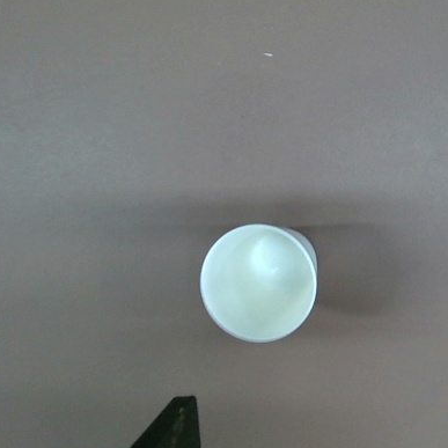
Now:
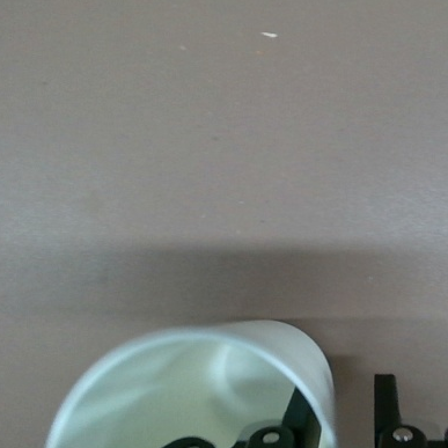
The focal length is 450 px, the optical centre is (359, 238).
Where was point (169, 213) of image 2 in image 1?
[229, 157]
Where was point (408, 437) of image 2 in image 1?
on the gripper
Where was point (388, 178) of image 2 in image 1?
[346, 133]
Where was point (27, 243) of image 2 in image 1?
[154, 176]
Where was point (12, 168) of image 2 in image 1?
[141, 135]
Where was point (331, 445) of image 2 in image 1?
[316, 257]
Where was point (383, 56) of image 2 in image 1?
[341, 62]
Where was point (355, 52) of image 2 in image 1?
[325, 61]
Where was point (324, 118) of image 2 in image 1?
[310, 100]
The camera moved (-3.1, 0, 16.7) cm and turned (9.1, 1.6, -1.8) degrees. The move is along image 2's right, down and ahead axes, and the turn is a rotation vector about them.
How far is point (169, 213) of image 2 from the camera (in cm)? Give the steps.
Same point in image 1: (229, 157)
Lens distortion: small
With the camera's turn undone = (229, 157) rotated by (-9.1, -1.6, 1.8) degrees = (219, 225)
Parallax in x = 219 - 169 = 50 px
Pixels from centre = 219 - 359 = -140 px
Depth = (focal length × move right - pixels from centre × move ahead) / parallax = (450 × (-3.1) - (-140) × 16.7) / 50 = (-1395 - (-2338)) / 50 = 943 / 50 = 18.9 cm
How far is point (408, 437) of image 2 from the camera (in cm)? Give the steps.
Same point in image 1: it moves with the camera, so can't triangulate
Estimated depth ≈ 11.9 cm
